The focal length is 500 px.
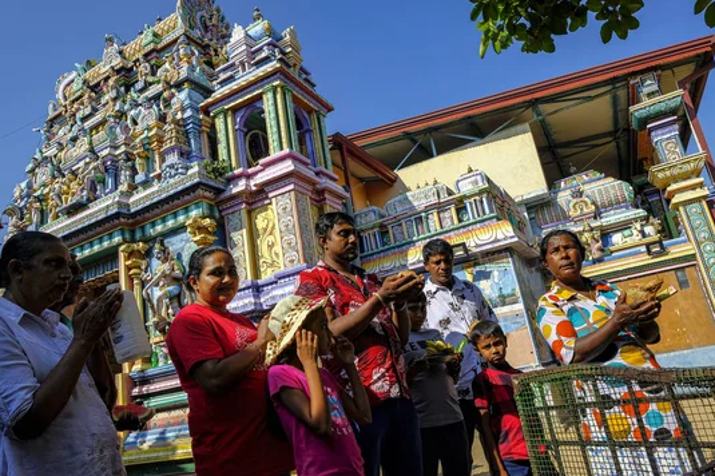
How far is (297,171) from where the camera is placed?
8.41m

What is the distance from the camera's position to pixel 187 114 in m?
10.0

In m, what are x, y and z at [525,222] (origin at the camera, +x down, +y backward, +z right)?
(-0.31, -10.14, 3.39)

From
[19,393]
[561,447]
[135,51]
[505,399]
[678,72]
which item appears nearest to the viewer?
[19,393]

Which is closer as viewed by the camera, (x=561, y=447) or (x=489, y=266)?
(x=561, y=447)

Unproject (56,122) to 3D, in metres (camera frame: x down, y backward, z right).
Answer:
(-3.13, -13.74, -8.16)

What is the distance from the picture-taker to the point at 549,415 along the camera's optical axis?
176cm

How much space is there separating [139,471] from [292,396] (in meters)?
6.02

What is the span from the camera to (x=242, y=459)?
1.75 m

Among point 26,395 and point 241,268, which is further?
point 241,268

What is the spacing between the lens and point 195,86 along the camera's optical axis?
10.7 metres

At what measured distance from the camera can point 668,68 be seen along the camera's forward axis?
10214 mm

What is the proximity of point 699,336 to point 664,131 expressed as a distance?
3.81 m

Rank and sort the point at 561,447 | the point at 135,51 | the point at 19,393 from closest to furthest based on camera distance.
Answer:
the point at 19,393 < the point at 561,447 < the point at 135,51

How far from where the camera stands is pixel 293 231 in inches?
323

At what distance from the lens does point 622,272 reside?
873 cm

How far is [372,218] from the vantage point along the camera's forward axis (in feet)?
32.4

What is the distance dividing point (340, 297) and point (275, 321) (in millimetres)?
461

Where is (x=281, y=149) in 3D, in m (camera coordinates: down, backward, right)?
(-1.53, -8.70, -1.31)

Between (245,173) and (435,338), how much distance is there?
666 centimetres

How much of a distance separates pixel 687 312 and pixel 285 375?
8.57 meters

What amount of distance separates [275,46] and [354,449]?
912cm
